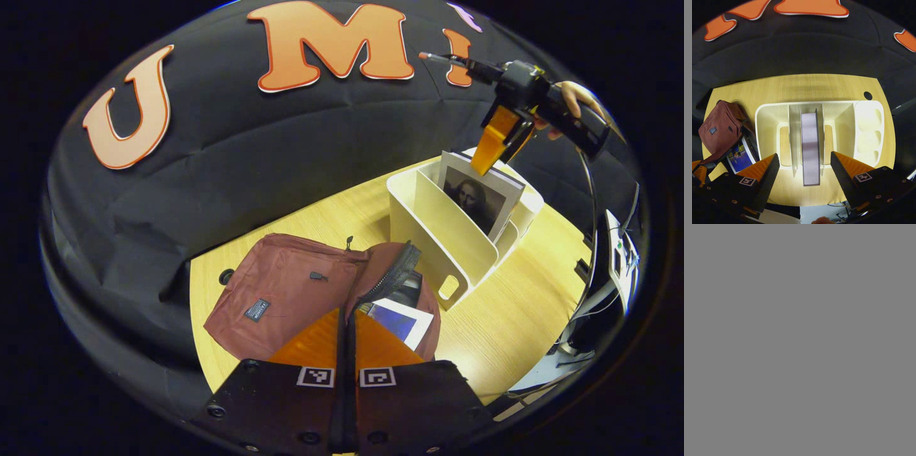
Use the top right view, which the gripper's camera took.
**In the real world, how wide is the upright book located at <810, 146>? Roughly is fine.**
1 in.

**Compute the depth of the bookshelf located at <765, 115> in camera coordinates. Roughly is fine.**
11 in.

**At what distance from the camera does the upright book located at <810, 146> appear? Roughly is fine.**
6 in.

